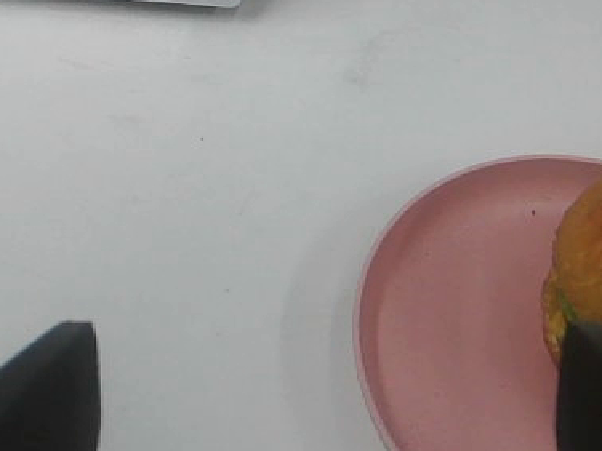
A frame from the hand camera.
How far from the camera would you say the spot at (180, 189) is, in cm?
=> around 45.2 cm
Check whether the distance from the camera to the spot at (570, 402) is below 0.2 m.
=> yes
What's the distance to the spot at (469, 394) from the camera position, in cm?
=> around 36.8 cm
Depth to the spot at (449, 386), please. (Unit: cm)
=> around 37.0 cm
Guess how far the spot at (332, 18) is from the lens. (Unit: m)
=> around 0.533 m
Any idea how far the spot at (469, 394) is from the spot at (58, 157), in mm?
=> around 267 mm
